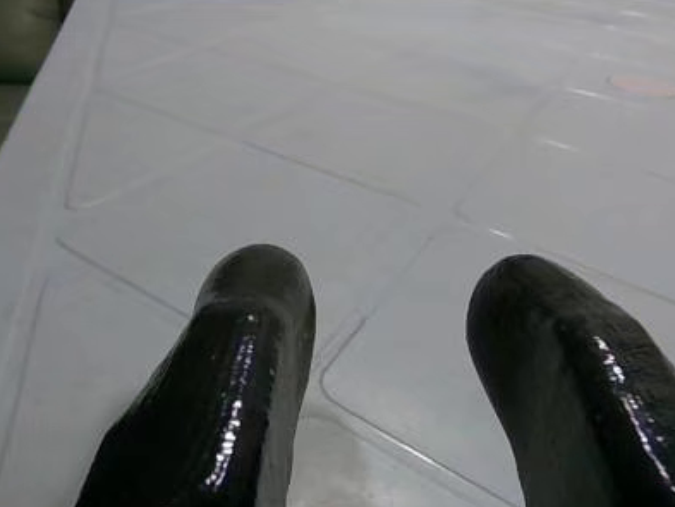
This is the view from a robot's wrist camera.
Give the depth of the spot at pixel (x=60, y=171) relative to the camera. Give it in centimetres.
around 28.9cm
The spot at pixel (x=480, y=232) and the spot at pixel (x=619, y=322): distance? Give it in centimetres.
around 19.0cm
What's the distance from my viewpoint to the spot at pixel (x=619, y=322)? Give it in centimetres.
around 7.7cm
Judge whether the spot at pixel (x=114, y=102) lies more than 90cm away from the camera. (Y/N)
N
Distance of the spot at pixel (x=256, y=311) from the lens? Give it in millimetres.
around 77mm
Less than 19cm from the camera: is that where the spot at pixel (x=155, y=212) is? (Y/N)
N
